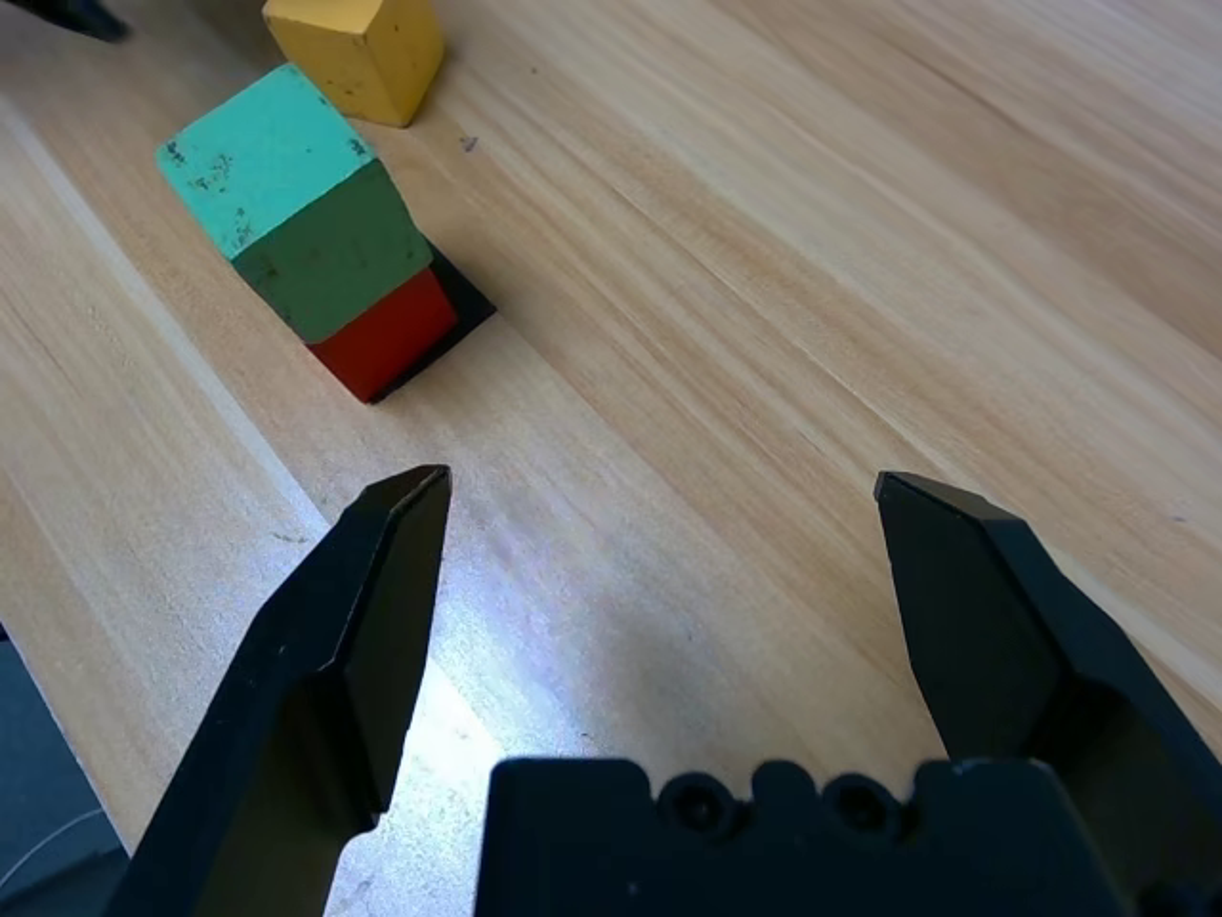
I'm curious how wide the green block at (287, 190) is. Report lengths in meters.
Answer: About 0.038 m.
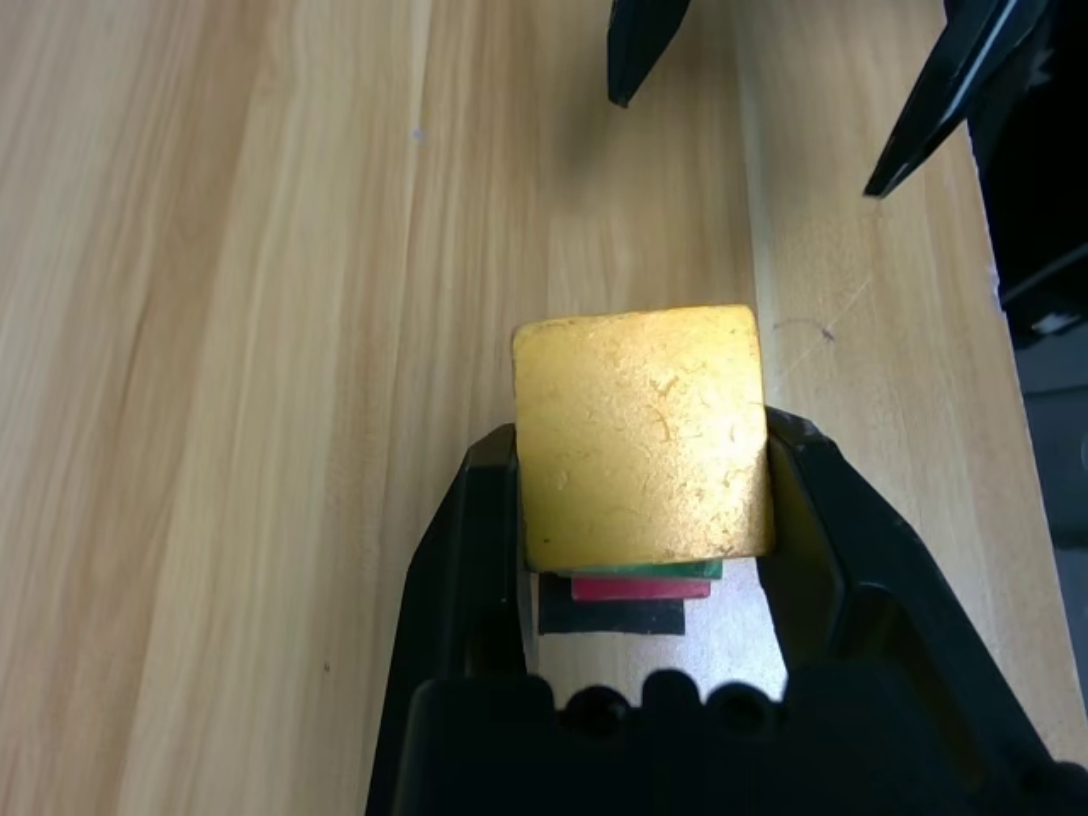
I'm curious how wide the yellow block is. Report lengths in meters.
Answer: About 0.042 m.
